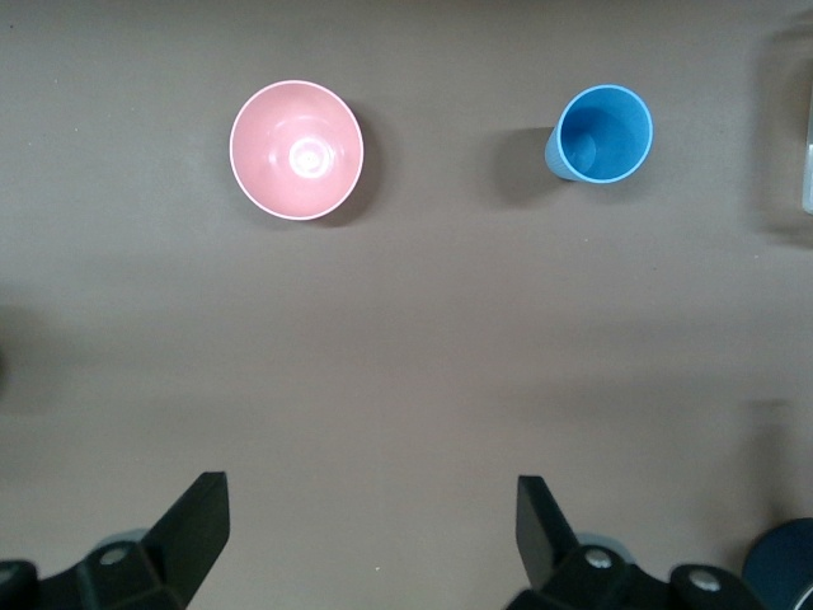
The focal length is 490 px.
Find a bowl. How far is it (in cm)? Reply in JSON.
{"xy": [295, 145], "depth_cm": 52.9}
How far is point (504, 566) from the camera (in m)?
0.610
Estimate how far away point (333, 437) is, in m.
0.592
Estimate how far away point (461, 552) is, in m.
0.609
